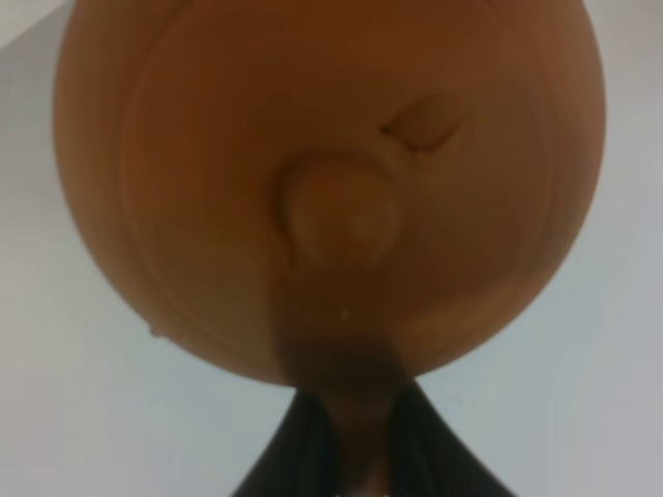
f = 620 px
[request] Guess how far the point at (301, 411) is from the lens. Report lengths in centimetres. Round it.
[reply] 10 centimetres.
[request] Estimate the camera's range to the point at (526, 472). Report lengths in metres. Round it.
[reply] 0.20 metres.
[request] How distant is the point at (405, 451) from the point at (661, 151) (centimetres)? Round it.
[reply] 12 centimetres.
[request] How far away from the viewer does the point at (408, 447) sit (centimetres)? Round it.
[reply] 9 centimetres.
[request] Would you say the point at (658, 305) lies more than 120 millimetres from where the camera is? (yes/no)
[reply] Yes.
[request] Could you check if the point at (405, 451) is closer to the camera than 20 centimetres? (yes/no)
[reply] Yes.
